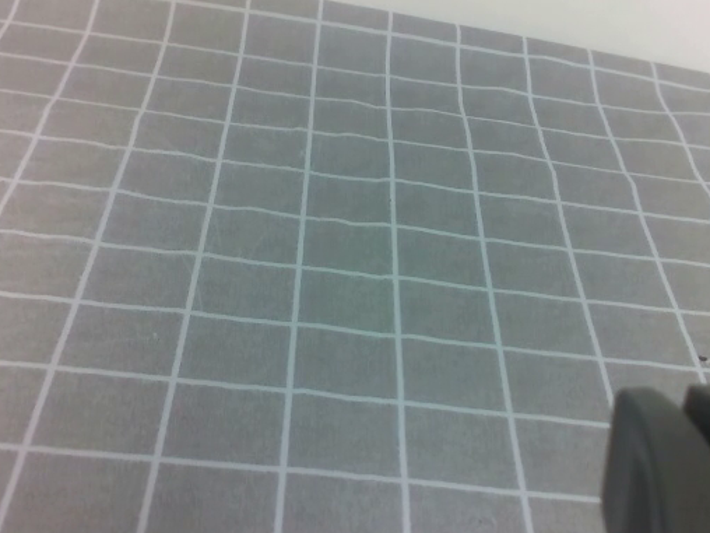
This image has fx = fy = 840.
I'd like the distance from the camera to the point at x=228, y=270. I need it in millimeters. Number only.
401
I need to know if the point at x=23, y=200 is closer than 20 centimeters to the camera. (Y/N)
N
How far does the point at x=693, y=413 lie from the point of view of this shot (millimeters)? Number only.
108
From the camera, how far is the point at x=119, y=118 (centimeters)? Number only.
47
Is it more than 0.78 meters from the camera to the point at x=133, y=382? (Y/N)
N
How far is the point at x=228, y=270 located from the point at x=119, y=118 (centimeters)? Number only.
13
